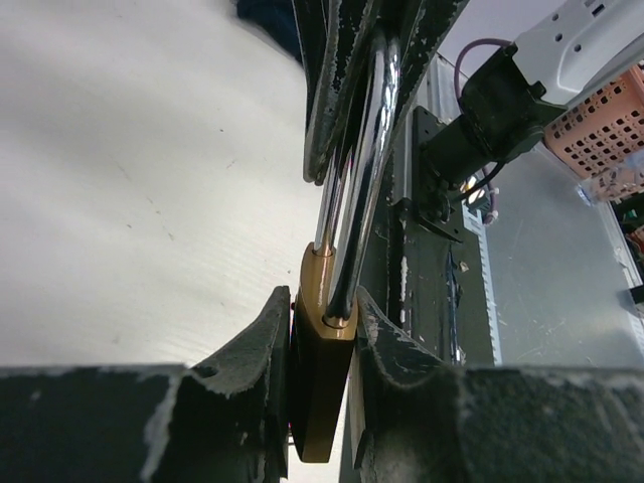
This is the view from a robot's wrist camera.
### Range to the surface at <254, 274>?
about 10.7 in

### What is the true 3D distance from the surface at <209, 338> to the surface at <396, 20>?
about 8.0 in

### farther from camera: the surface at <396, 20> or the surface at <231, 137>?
the surface at <231, 137>

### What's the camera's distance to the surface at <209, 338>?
about 9.2 in

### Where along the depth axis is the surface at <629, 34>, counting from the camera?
about 11.9 in

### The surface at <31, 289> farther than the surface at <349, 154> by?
about 3.9 in

